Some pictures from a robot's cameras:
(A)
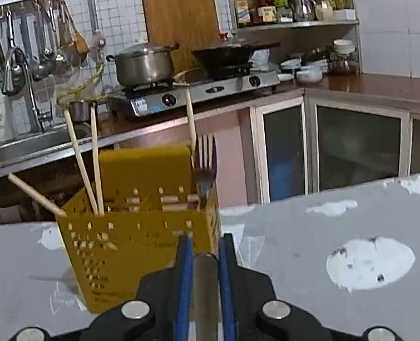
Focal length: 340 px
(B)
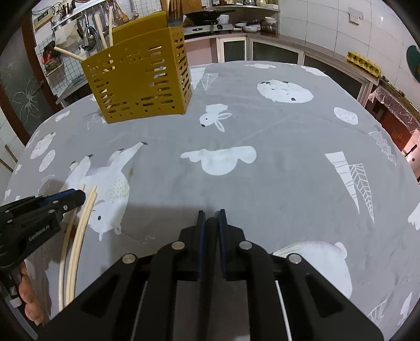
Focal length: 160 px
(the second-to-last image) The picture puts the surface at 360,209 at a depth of 0.47 m.
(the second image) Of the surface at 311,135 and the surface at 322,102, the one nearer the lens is the surface at 311,135.
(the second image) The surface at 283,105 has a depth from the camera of 0.22 m.
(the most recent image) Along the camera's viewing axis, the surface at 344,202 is 0.12 m out.
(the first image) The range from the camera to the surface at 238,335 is 0.07 m.
